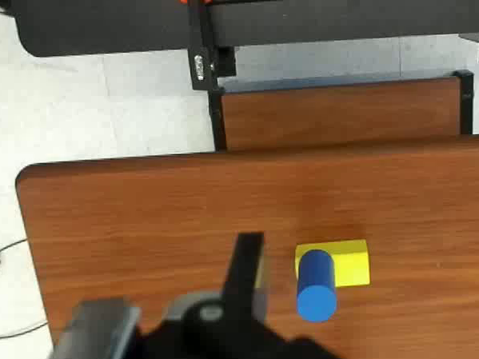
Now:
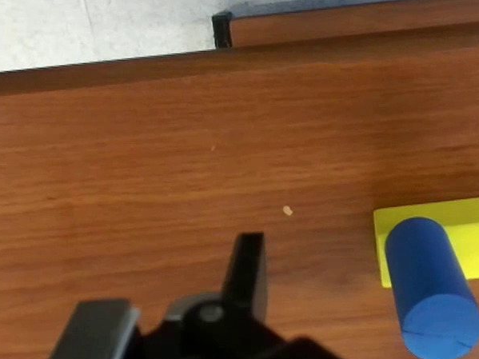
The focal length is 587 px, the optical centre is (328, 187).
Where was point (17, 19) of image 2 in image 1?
[49, 86]
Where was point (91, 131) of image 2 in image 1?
[137, 196]
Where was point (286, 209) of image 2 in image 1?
hidden
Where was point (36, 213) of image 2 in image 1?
[100, 241]
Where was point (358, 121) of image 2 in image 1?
[287, 195]
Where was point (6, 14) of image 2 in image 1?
[40, 82]
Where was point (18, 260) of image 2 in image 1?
[87, 269]
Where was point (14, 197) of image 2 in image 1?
[89, 232]
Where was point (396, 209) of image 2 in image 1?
[306, 245]
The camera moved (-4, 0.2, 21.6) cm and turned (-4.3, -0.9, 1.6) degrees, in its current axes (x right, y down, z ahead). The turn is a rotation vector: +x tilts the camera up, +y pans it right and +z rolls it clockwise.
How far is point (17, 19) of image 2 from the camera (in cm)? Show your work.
In image 1: (49, 86)
Lens distortion: small
Without the rotation = (49, 86) rotated by (4.3, 0.9, -1.6) degrees = (53, 49)
Disparity in x = 53 - 17 = 36 px
Pixels from centre = 53 - 328 = -275 px
Depth = (focal length * move right - pixels from centre * move ahead) / disparity = (587 * (-4) - (-275) * 21.6) / 36 = (-2348 - (-5940)) / 36 = 3592 / 36 = 99.8 cm
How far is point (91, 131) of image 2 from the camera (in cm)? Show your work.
In image 1: (137, 196)
Lens distortion: small
Without the rotation = (137, 196) rotated by (4.3, 0.9, -1.6) degrees = (147, 157)
Disparity in x = 147 - 91 = 56 px
Pixels from centre = 147 - 328 = -181 px
Depth = (focal length * move right - pixels from centre * move ahead) / disparity = (587 * (-4) - (-181) * 21.6) / 56 = (-2348 - (-3909.6)) / 56 = 1561.6 / 56 = 27.9 cm
